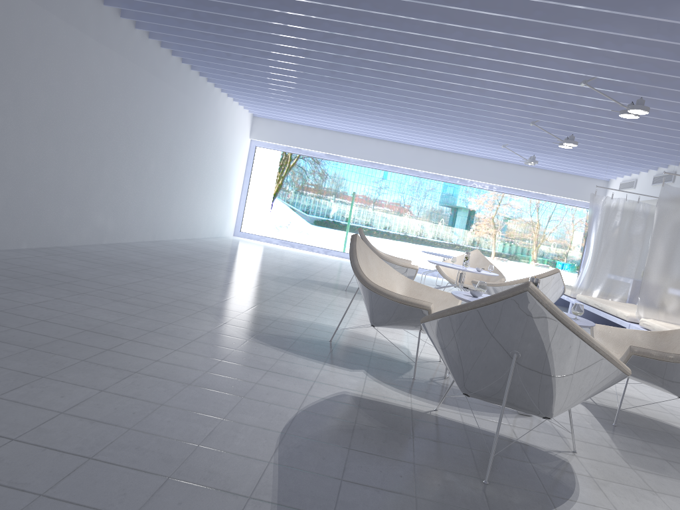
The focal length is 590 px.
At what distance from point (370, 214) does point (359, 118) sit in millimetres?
3867

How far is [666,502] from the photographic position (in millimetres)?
2322

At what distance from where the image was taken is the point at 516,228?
13.1 meters

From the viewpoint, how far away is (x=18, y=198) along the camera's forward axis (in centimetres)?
518

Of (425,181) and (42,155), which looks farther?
(425,181)

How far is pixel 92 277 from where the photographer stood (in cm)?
466

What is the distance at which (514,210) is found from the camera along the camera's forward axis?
13102 mm

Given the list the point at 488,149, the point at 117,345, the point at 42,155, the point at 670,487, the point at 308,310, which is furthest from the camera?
the point at 488,149

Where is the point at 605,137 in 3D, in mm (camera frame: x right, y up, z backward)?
(3363, 1482, -7447)

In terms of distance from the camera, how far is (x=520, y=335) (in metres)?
2.22

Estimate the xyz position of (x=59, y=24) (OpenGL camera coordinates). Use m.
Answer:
(-2.50, 2.06, -5.26)

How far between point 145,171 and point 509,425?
19.7 feet

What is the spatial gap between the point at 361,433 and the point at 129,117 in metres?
5.61

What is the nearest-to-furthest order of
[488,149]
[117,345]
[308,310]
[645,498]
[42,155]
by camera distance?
1. [645,498]
2. [117,345]
3. [308,310]
4. [42,155]
5. [488,149]

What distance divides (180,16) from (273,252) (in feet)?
16.3

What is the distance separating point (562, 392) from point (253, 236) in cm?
1015

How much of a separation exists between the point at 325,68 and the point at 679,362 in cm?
490

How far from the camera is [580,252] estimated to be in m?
13.0

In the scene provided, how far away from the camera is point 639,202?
27.8ft

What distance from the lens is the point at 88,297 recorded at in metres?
3.91

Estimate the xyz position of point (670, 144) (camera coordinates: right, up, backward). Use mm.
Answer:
(4127, 1381, -7356)

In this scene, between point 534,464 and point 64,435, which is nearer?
point 64,435

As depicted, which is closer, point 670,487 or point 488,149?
point 670,487
